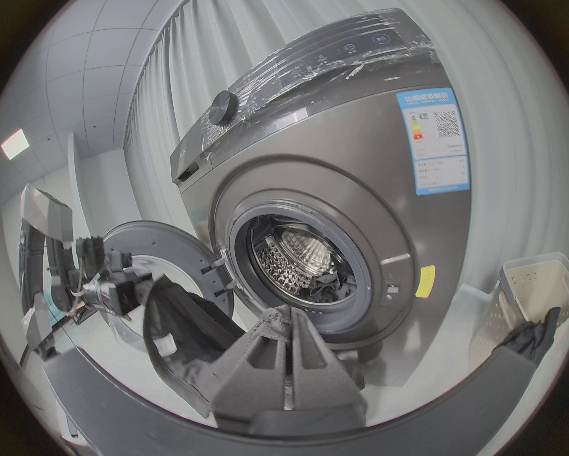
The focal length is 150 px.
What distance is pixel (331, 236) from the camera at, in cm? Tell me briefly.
Measured from the camera, pixel (331, 236) is 21.5 centimetres away.
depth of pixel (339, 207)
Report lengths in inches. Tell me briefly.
Pixel (339, 207) is at a depth of 7.8 inches.
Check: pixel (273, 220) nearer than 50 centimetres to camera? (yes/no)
No.
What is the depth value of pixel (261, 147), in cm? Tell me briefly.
Pixel (261, 147) is at a depth of 20.8 centimetres.
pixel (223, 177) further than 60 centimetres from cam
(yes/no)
No.
